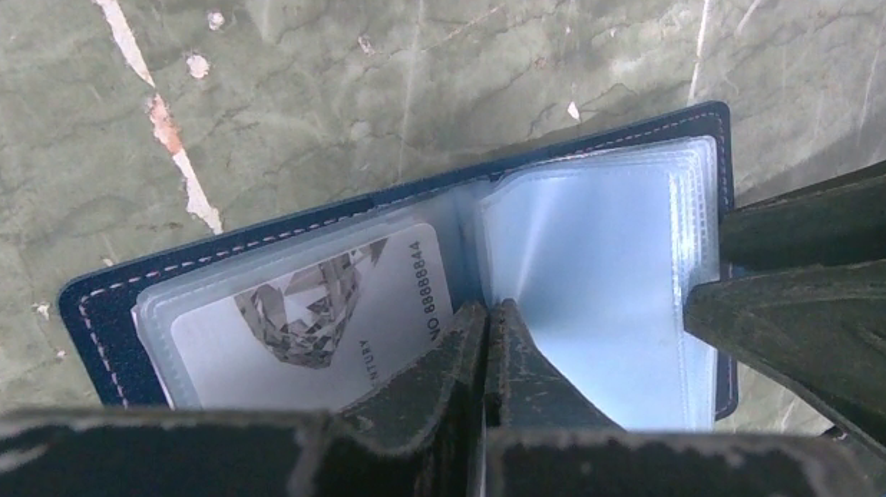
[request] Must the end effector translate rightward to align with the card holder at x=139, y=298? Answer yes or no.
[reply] No
